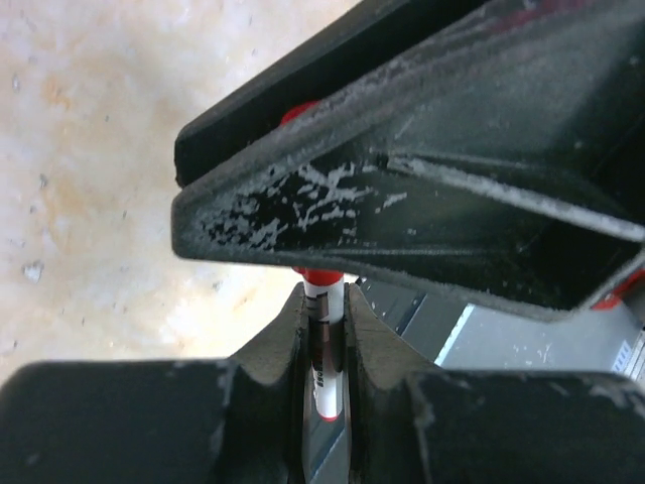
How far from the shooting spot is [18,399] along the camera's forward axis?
33mm

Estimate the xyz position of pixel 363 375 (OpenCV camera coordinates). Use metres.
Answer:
(0.006, 0.023, 0.067)

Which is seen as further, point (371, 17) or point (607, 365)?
point (607, 365)

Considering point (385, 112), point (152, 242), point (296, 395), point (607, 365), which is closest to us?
point (385, 112)

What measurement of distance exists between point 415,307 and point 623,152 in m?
0.266

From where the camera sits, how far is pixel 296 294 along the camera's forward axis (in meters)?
0.128

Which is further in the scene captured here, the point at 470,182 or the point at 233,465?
the point at 470,182

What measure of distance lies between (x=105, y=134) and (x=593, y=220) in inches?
8.18

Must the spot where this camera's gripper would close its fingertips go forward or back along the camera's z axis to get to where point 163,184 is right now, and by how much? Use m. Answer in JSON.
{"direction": "forward", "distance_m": 0.063}

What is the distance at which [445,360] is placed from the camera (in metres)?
0.356

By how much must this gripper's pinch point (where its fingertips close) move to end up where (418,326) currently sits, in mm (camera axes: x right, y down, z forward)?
(75, 51, 180)

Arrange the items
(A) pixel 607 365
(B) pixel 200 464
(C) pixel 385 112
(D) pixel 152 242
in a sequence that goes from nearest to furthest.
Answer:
(B) pixel 200 464 → (C) pixel 385 112 → (D) pixel 152 242 → (A) pixel 607 365

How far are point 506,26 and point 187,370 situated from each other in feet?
0.182

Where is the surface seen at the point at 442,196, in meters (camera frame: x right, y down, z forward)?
(0.020, -0.008, 0.070)

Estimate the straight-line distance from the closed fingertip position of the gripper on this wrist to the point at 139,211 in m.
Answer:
0.122

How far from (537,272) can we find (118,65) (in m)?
0.207

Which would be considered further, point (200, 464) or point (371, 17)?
point (371, 17)

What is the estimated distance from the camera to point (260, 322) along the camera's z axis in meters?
0.256

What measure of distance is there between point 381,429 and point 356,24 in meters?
0.063

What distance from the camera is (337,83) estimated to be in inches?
2.76

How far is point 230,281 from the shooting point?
9.45 inches

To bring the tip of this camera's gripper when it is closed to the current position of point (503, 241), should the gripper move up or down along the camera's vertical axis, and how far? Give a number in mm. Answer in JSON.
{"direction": "up", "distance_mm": 19}

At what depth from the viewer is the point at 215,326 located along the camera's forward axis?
0.239 meters

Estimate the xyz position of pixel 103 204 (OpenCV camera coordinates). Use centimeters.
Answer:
(-11.4, -2.0, 19.8)

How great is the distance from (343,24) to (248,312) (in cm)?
20.5

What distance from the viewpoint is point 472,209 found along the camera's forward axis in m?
0.074

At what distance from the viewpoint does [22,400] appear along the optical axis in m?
0.033
